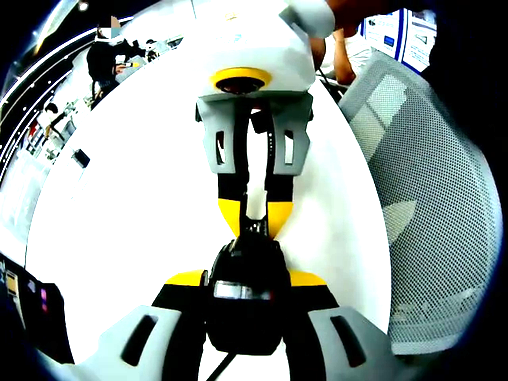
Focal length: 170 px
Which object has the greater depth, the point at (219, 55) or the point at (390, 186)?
The point at (390, 186)

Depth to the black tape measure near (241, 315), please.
6.7 centimeters

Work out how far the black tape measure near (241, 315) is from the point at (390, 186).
25.2 centimeters

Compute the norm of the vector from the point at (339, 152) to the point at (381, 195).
9.6 centimeters

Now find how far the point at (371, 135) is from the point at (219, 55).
28.2 centimeters

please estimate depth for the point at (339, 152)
21.9 centimeters

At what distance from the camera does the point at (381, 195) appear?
20.1 centimeters

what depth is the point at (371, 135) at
22.0 centimeters

